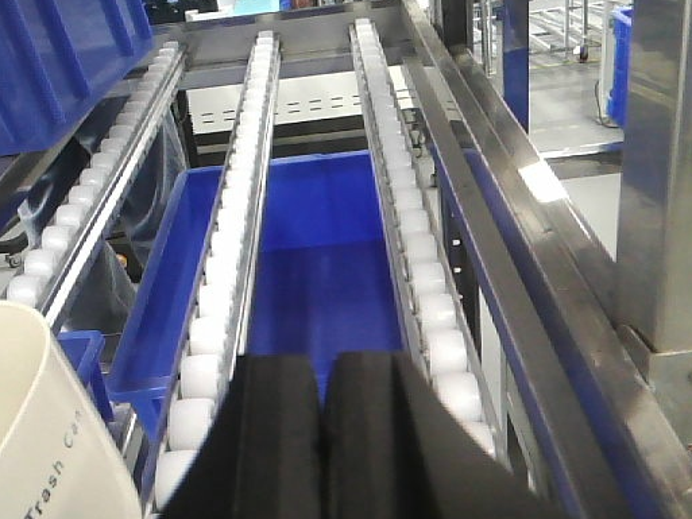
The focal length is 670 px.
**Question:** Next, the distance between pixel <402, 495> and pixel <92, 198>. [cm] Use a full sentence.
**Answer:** The distance of pixel <402, 495> from pixel <92, 198> is about 58.4 centimetres.

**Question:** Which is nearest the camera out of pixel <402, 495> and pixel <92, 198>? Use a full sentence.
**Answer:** Between pixel <402, 495> and pixel <92, 198>, the lens is nearest to pixel <402, 495>.

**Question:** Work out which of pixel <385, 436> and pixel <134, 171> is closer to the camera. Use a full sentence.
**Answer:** Weighing pixel <385, 436> against pixel <134, 171> for camera distance, the nearer is pixel <385, 436>.

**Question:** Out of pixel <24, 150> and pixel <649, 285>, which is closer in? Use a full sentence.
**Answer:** In this photo, of pixel <24, 150> and pixel <649, 285>, the one closer to the camera is pixel <649, 285>.

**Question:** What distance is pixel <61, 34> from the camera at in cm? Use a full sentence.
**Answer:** Along the camera's viewing axis, pixel <61, 34> is 63.1 centimetres out.

